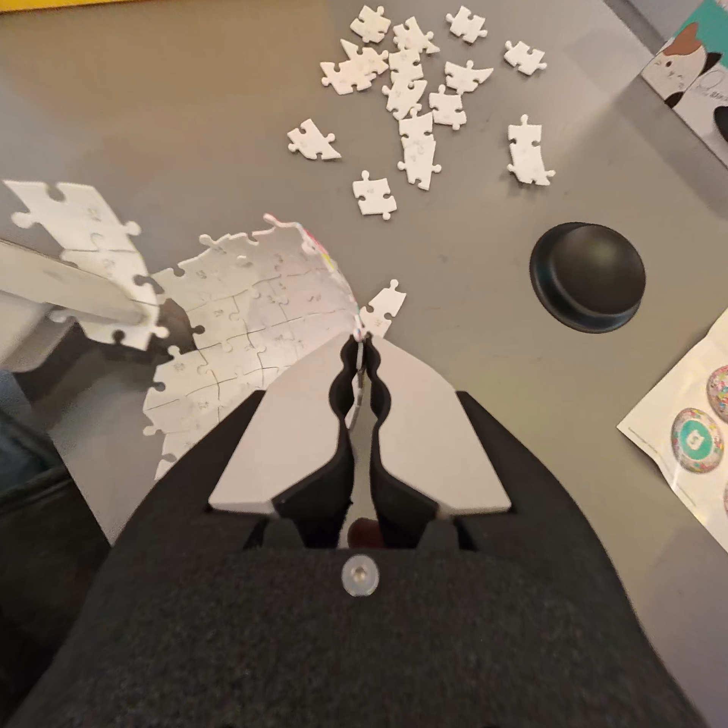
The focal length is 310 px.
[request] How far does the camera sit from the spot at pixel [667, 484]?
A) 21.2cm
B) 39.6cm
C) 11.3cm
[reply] A
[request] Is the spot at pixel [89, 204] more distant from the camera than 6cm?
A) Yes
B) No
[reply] A
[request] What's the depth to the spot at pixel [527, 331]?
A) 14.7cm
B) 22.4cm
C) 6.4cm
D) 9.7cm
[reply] B
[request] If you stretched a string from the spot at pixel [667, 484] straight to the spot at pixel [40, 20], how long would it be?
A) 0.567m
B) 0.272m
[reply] A
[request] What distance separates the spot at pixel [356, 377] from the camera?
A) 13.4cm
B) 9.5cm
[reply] A
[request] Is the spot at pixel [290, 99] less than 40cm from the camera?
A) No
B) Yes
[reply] B
